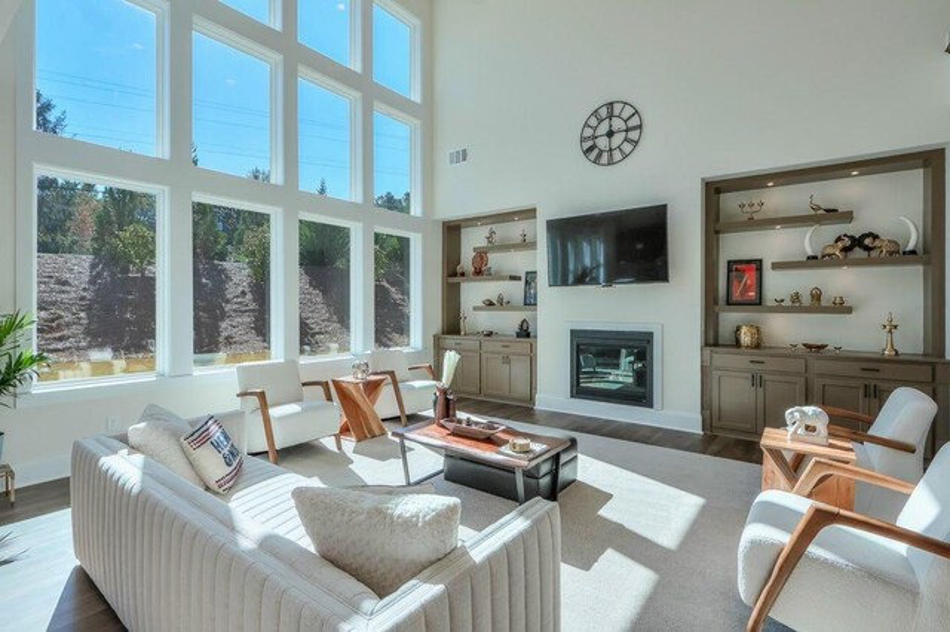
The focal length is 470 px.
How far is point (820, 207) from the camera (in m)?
4.699
